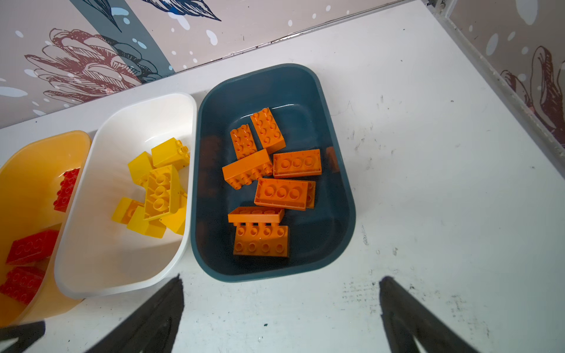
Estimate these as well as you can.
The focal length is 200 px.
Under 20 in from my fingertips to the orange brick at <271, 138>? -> yes
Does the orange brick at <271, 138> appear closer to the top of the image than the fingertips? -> yes
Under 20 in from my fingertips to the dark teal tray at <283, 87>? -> yes
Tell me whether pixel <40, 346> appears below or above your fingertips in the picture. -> below
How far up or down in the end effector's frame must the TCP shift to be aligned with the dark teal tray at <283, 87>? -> 2.5 in up
